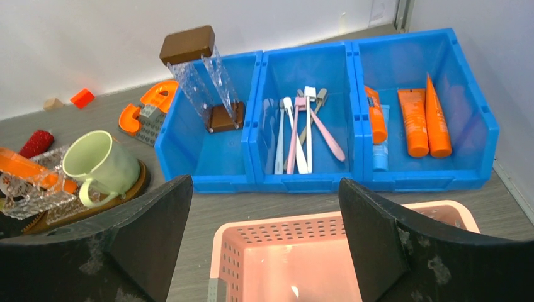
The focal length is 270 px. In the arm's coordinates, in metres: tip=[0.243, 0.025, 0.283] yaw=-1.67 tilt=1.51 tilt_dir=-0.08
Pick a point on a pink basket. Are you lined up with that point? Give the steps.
Pink basket: pixel (283, 261)
Going straight down, the gripper lands at: (313, 280)
Error right in the picture ≈ -0.041 m
Error up in the picture ≈ 0.026 m
Picture right, in the arm's axes = (cos(yaw), sin(yaw)) = (cos(-1.67), sin(-1.67)) = (-0.099, -0.995)
Picture up, in the arm's axes = (-sin(yaw), cos(yaw)) = (0.995, -0.099)
Move = error right * picture right + error up * picture up = -0.041 * (-0.099, -0.995) + 0.026 * (0.995, -0.099) = (0.030, 0.038) m
Target = tip + move = (0.243, 0.025) + (0.030, 0.038) = (0.273, 0.063) m
Length of the move = sqrt(0.030^2 + 0.038^2) = 0.048 m
Lined up (within 0.02 m)? 0.048 >= 0.02, so no
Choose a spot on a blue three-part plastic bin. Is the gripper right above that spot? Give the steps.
Blue three-part plastic bin: pixel (227, 158)
Going straight down, the gripper lands at: (313, 280)
Error right in the picture ≈ -0.141 m
Error up in the picture ≈ 0.214 m
Picture right, in the arm's axes = (cos(yaw), sin(yaw)) = (cos(-1.67), sin(-1.67)) = (-0.099, -0.995)
Picture up, in the arm's axes = (-sin(yaw), cos(yaw)) = (0.995, -0.099)
Move = error right * picture right + error up * picture up = -0.141 * (-0.099, -0.995) + 0.214 * (0.995, -0.099) = (0.227, 0.119) m
Target = tip + move = (0.243, 0.025) + (0.227, 0.119) = (0.470, 0.144) m
Length of the move = sqrt(0.227^2 + 0.119^2) = 0.256 m
Lined up (within 0.02 m)? 0.256 >= 0.02, so no
